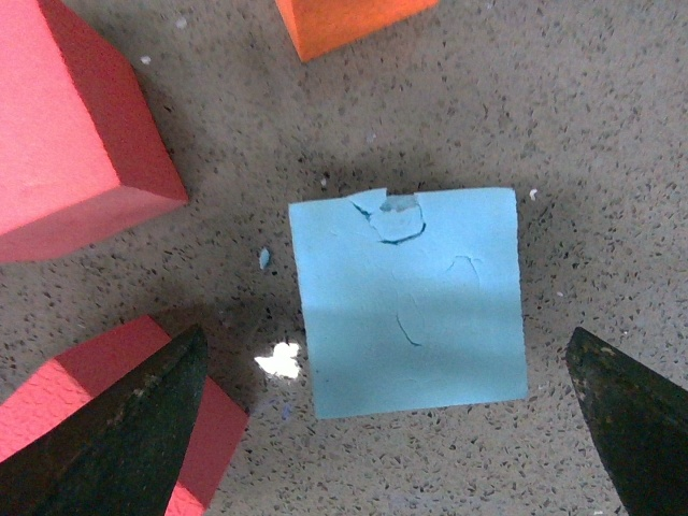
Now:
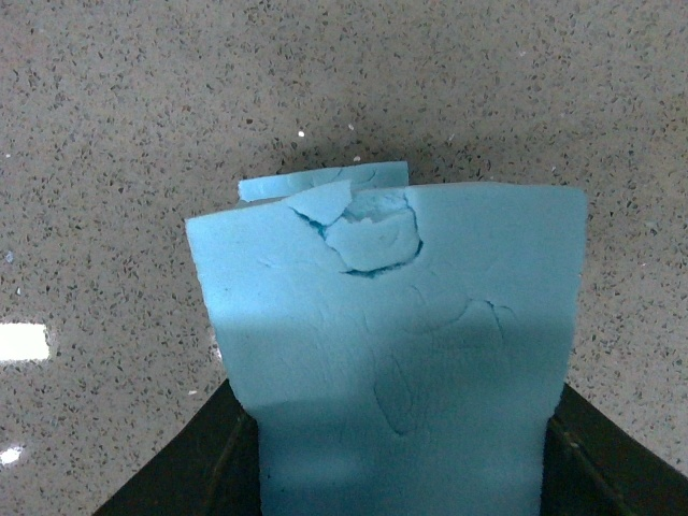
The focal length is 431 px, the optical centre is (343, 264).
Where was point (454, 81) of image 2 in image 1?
out of view
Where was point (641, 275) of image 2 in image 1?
out of view
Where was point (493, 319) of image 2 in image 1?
moved
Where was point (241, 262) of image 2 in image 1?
moved
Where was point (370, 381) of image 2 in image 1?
moved
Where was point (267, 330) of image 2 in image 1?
moved
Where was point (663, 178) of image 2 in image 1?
out of view
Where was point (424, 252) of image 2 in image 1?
moved
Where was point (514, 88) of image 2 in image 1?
out of view
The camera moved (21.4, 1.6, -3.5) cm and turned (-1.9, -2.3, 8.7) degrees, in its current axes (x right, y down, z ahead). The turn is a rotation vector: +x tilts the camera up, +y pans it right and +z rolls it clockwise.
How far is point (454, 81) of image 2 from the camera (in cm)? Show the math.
Same point in image 1: out of view, so can't triangulate
Depth ≈ 20.1 cm
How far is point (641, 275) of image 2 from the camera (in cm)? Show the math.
Same point in image 1: out of view, so can't triangulate
Depth ≈ 20.7 cm
